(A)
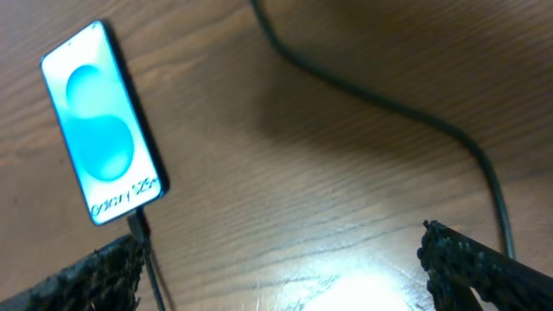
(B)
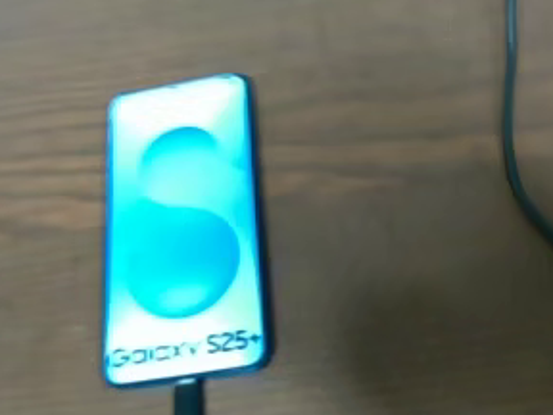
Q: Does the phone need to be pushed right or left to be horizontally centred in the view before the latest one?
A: right
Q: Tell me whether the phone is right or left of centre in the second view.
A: left
